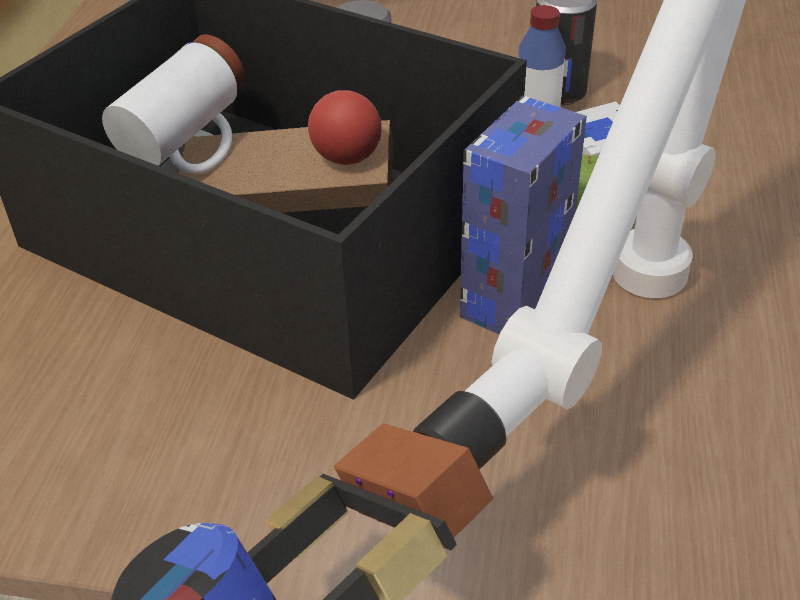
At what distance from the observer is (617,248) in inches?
27.72

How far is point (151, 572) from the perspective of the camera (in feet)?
1.816

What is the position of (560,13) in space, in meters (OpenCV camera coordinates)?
(0.173, -0.309, 1.102)

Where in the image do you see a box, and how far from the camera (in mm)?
(292, 170), 953 mm

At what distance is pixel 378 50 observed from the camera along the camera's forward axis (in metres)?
1.004

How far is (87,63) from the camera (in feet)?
3.285

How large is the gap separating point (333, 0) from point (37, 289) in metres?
0.631

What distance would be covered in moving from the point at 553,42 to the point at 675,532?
54.8 centimetres

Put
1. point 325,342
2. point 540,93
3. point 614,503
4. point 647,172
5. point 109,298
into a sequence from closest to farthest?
point 647,172 → point 614,503 → point 325,342 → point 109,298 → point 540,93

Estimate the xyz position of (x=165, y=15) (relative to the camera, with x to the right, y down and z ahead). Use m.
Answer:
(-0.246, -0.298, 1.072)

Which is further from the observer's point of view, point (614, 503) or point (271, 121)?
point (271, 121)

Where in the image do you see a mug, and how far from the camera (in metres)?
[174, 109], 0.903 metres

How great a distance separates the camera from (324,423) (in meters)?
0.838

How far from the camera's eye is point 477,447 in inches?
25.58

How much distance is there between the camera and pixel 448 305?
3.079ft

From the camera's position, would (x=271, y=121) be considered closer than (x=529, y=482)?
No

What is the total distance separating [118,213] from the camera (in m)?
0.879

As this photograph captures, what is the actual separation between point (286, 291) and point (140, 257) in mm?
168

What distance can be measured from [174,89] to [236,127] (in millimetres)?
252
